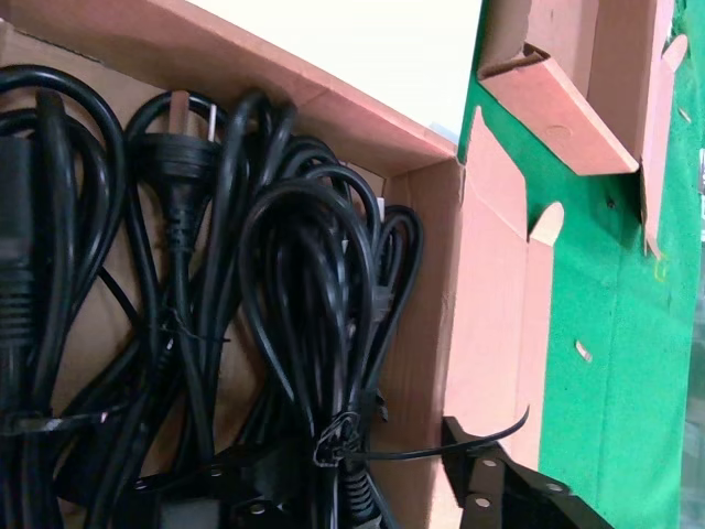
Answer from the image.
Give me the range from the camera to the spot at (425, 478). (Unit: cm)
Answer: Around 19.8 centimeters.
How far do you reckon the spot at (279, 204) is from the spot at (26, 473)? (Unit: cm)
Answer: Best guess: 10.9 centimeters.
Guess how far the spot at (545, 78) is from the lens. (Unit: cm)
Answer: The camera is 28.9 centimeters from the spot at (545, 78).
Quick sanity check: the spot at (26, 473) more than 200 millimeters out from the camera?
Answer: Nope.
